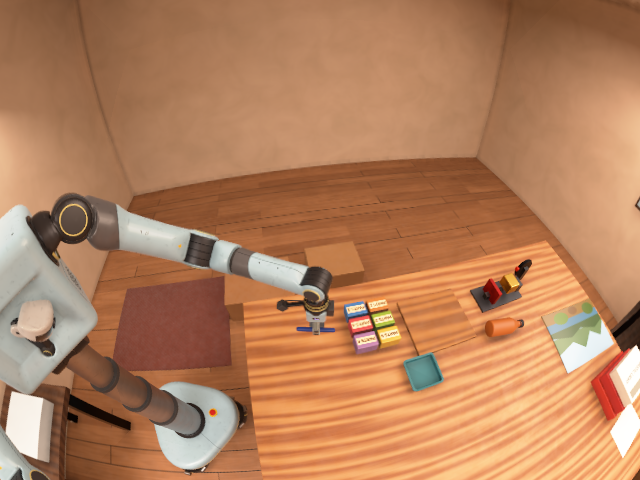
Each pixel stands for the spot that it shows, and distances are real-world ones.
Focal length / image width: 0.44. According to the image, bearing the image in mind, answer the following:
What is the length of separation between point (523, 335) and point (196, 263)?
1232mm

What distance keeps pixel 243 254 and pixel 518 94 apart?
3.705 metres

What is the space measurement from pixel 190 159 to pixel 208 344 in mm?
2128

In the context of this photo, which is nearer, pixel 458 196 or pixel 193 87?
pixel 193 87

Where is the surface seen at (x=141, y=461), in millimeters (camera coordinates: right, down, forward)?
(-1073, 1332, 1073)

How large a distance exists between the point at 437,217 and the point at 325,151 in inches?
58.60

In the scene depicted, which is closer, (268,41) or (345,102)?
(268,41)

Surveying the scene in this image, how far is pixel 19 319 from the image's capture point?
0.964 ft

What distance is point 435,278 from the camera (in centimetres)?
114.7

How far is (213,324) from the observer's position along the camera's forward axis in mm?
1807

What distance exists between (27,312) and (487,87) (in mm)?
4347

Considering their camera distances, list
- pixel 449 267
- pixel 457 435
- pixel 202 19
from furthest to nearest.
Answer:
pixel 202 19
pixel 449 267
pixel 457 435

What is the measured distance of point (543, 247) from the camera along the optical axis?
127.2 cm

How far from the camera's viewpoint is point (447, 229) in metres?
2.521

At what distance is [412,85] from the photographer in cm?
277.8

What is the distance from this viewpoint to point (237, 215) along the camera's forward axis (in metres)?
2.662

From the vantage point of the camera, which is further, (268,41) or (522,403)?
(268,41)

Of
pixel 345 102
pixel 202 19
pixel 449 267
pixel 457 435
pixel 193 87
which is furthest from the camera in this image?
pixel 345 102

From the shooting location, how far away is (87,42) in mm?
1601

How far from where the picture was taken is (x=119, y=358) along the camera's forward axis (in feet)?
5.055

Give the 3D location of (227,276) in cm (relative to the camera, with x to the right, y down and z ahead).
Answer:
(-63.6, 25.1, 185.3)

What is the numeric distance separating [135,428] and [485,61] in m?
4.924

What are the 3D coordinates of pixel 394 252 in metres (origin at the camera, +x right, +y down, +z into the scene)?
(0.627, 0.105, 2.313)
